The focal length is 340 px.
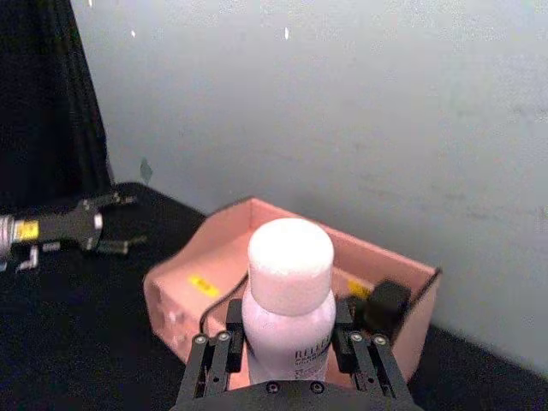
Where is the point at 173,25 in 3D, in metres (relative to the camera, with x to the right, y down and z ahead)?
(-0.187, -0.343, 0.636)

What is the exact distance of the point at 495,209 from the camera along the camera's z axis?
37.3 cm

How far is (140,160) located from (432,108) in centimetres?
75.0

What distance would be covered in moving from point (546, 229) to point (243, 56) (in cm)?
47.0

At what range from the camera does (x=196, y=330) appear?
37.6 centimetres

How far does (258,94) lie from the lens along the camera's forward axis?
552 millimetres

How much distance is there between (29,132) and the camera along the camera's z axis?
2.791 ft

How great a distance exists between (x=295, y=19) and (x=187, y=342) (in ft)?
1.467

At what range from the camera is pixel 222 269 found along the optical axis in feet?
1.424

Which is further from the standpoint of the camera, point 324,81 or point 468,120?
point 324,81

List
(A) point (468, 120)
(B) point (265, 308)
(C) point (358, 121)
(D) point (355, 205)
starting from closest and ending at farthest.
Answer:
(B) point (265, 308)
(A) point (468, 120)
(C) point (358, 121)
(D) point (355, 205)

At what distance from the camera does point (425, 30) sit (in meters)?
0.362

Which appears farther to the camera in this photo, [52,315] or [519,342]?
[52,315]

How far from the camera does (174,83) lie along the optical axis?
694 mm

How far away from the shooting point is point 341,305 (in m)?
0.150

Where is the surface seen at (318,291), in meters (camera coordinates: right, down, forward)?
(0.017, 0.032, 0.124)

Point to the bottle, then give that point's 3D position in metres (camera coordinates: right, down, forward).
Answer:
(290,283), at (0.007, 0.027, 0.117)

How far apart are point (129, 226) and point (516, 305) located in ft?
2.224
